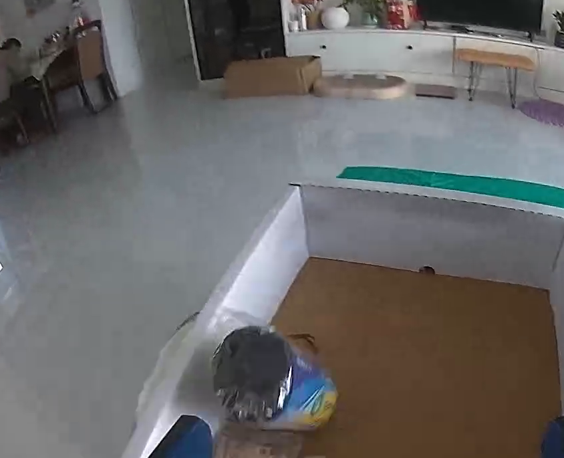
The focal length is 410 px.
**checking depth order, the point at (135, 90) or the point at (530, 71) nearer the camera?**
point at (530, 71)

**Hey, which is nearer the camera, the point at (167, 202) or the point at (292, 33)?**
point at (167, 202)

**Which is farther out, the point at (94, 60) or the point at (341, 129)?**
point at (94, 60)

